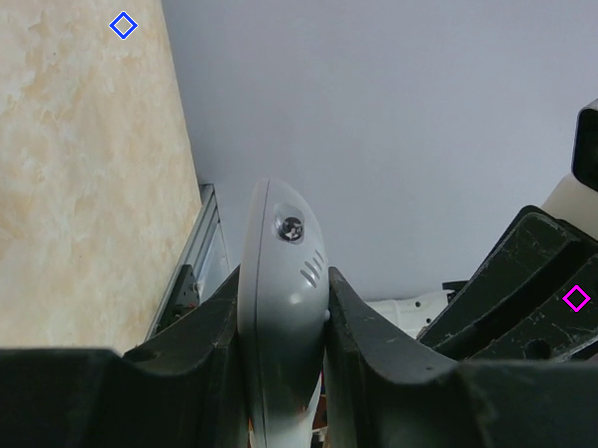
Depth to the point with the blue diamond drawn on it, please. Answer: Approx. 42.6 cm.
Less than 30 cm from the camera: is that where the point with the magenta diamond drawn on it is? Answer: Yes.
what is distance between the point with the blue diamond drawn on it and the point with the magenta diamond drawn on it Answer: Approx. 45.0 cm.
